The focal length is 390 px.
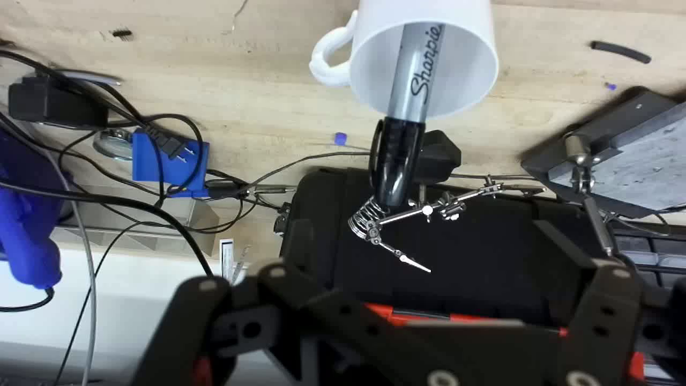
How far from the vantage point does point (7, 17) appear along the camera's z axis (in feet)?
0.988

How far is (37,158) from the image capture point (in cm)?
51.3

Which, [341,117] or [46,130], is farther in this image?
[46,130]

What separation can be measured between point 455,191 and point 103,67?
398mm

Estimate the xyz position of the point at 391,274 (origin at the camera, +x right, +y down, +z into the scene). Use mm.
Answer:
(49, 87, 420)

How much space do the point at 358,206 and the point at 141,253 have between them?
0.479 m

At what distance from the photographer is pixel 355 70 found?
20.5 cm

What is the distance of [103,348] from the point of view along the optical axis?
0.700m

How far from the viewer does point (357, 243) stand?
17.03 inches

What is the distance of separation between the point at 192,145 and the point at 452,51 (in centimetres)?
33.1

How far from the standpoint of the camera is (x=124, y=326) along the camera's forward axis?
0.713 metres

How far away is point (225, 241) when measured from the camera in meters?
0.644

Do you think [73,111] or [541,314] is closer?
[73,111]

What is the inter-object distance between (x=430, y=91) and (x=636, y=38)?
166mm

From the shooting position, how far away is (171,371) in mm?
79

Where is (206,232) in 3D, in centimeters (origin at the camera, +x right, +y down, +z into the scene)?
(-21.2, 5.9, 59.9)

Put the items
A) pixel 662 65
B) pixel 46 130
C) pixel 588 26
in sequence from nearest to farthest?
pixel 588 26 → pixel 662 65 → pixel 46 130

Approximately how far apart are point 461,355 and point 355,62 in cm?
15.2

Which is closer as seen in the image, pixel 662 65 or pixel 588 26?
pixel 588 26

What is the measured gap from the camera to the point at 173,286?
0.736m

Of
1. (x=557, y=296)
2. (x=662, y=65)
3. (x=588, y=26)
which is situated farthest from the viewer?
(x=662, y=65)

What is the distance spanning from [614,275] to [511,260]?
35.4 cm

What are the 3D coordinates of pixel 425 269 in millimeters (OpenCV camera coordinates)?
(82, 77, 399)
